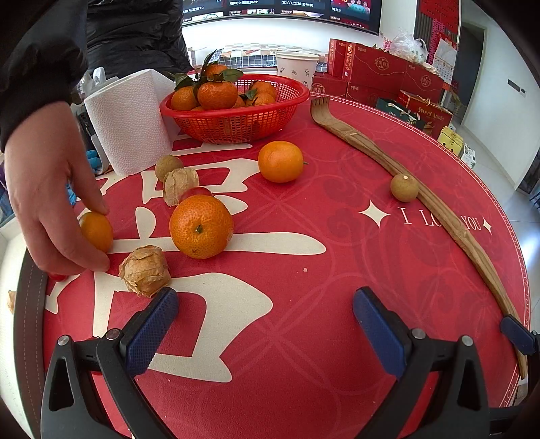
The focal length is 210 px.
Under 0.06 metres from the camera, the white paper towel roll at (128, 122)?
nope
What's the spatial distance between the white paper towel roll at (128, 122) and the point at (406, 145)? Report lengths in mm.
339
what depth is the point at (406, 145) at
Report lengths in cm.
22.6
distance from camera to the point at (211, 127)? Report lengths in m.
0.170
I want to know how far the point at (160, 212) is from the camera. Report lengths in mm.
151
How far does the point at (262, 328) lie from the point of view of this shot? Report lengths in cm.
10.3
